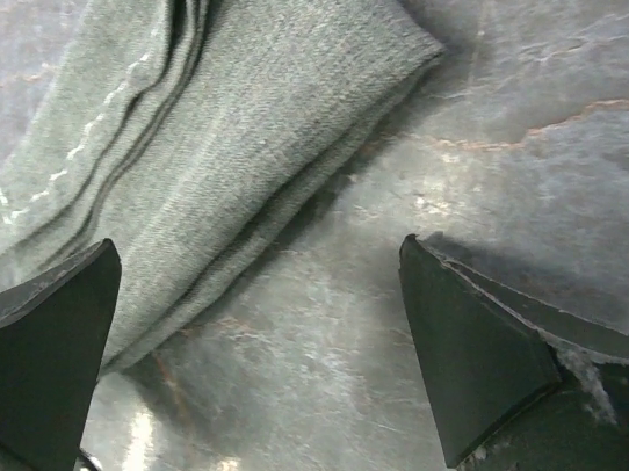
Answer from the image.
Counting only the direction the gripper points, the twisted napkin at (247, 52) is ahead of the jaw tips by 8 centimeters.
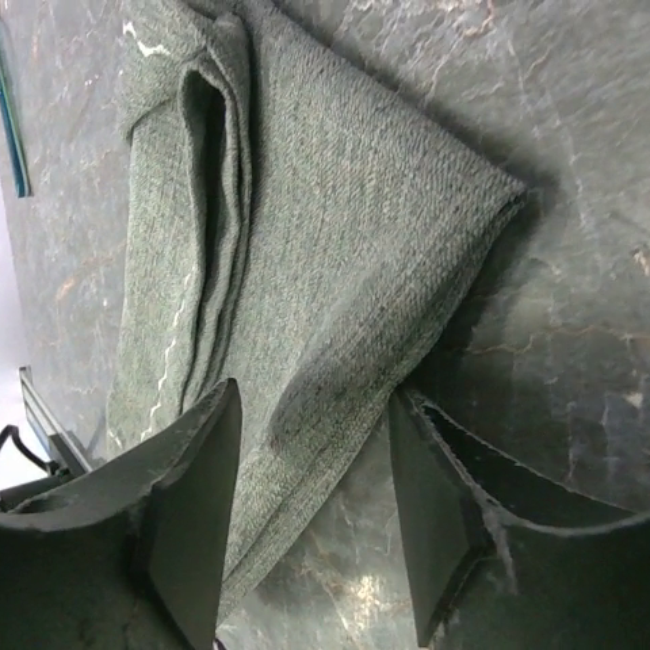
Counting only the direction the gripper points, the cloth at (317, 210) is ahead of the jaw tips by 5 centimeters.
